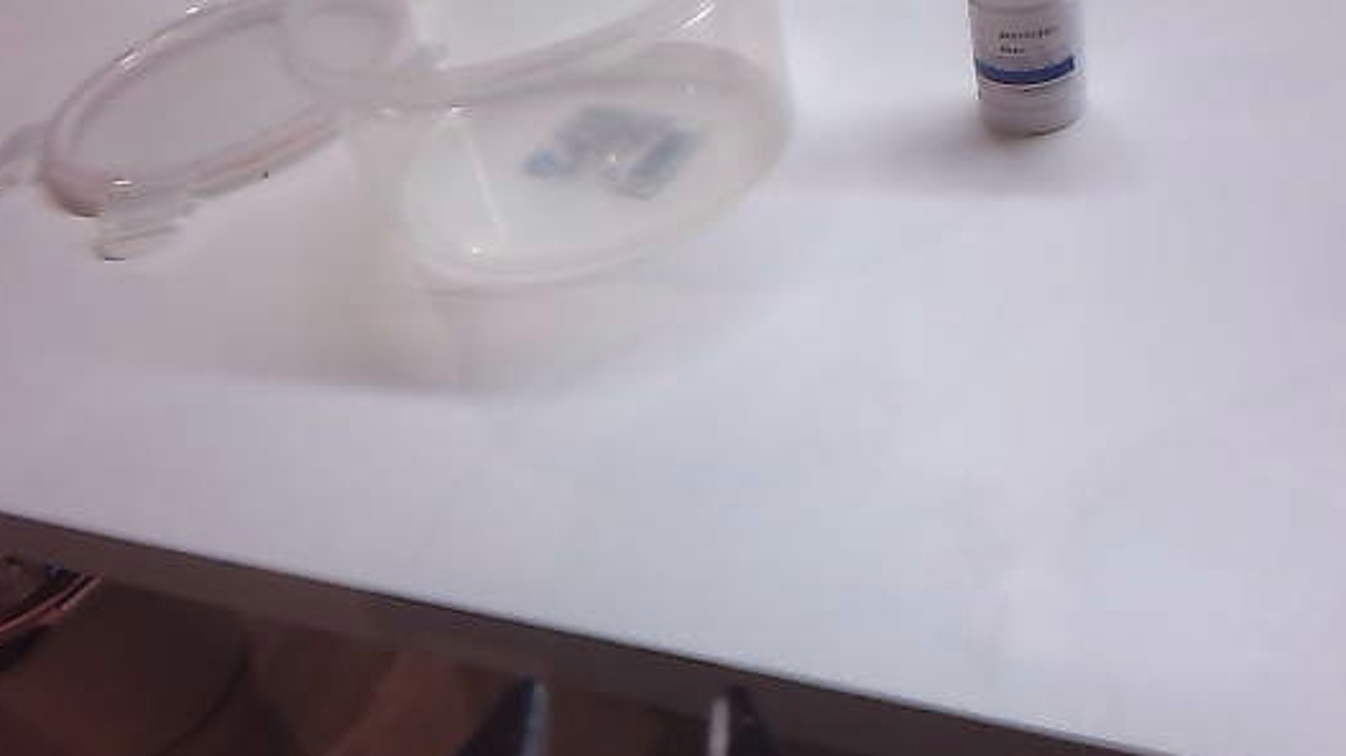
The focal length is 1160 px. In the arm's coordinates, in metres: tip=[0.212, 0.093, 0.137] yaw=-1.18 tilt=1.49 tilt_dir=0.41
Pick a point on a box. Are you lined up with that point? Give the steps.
Box: pixel (568, 65)
Spot straight below the gripper: below the image
Error right in the image ~ -0.052 m
Error up in the image ~ 0.216 m
Image right, in the arm's axes = (cos(yaw), sin(yaw)) = (cos(-1.18), sin(-1.18)) = (0.381, -0.925)
Image up, in the arm's axes = (-sin(yaw), cos(yaw)) = (0.925, 0.381)
Move = error right * image right + error up * image up = -0.052 * (0.381, -0.925) + 0.216 * (0.925, 0.381) = (0.180, 0.130) m
Goal = tip + move = (0.212, 0.093) + (0.180, 0.130) = (0.392, 0.223) m
Length of the move = sqrt(0.180**2 + 0.130**2) = 0.222 m
Lined up (within 0.02 m)? 0.222 >= 0.02, so no
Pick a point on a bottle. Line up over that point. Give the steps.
Bottle: pixel (1022, 19)
Spot straight below the gripper: below the image
Error right in the image ~ 0.068 m
Error up in the image ~ 0.246 m
Image right, in the arm's axes = (cos(yaw), sin(yaw)) = (cos(-1.18), sin(-1.18)) = (0.381, -0.925)
Image up, in the arm's axes = (-sin(yaw), cos(yaw)) = (0.925, 0.381)
Move = error right * image right + error up * image up = 0.068 * (0.381, -0.925) + 0.246 * (0.925, 0.381) = (0.253, 0.031) m
Goal = tip + move = (0.212, 0.093) + (0.253, 0.031) = (0.465, 0.124) m
Length of the move = sqrt(0.253**2 + 0.031**2) = 0.255 m
Already lined up (within 0.02 m)? 0.255 >= 0.02, so no
